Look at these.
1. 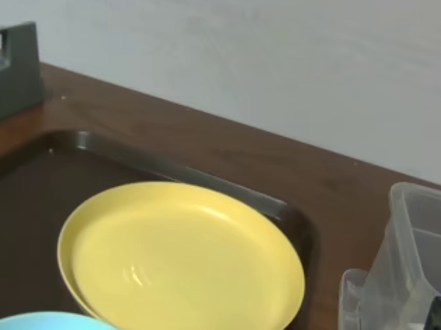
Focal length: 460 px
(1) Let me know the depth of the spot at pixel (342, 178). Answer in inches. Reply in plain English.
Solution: Its depth is about 21.8 inches.
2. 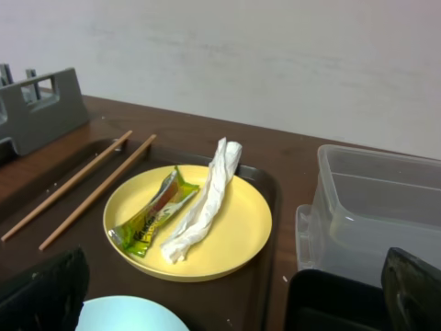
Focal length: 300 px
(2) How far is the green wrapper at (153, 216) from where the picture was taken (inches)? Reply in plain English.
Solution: 12.8 inches.
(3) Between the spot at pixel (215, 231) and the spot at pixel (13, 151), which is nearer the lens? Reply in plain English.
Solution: I'd say the spot at pixel (215, 231).
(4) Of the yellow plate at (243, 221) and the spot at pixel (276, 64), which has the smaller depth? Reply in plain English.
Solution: The yellow plate at (243, 221), it seems.
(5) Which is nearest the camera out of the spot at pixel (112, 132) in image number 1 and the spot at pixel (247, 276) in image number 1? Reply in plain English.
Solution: The spot at pixel (247, 276) in image number 1 is closer.
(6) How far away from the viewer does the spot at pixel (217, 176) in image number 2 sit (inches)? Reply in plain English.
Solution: I'd say 15.1 inches.
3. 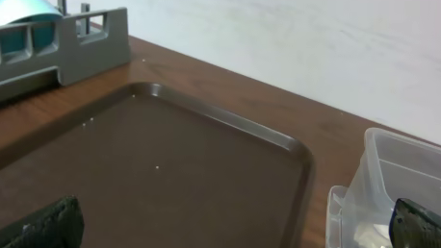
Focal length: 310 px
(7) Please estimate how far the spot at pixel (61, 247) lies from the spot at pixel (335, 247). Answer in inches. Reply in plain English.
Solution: Straight line: 11.3 inches.
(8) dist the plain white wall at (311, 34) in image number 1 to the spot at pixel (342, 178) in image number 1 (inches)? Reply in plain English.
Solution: Looks like 7.1 inches.
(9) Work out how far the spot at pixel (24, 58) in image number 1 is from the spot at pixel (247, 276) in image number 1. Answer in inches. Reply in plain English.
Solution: 14.0 inches or so.
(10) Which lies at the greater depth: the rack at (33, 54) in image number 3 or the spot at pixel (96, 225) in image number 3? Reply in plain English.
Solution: My answer is the rack at (33, 54) in image number 3.
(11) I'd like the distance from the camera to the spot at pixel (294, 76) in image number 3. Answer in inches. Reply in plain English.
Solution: 23.6 inches from the camera.
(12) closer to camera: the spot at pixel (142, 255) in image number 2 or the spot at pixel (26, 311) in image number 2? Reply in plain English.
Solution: The spot at pixel (26, 311) in image number 2, it seems.
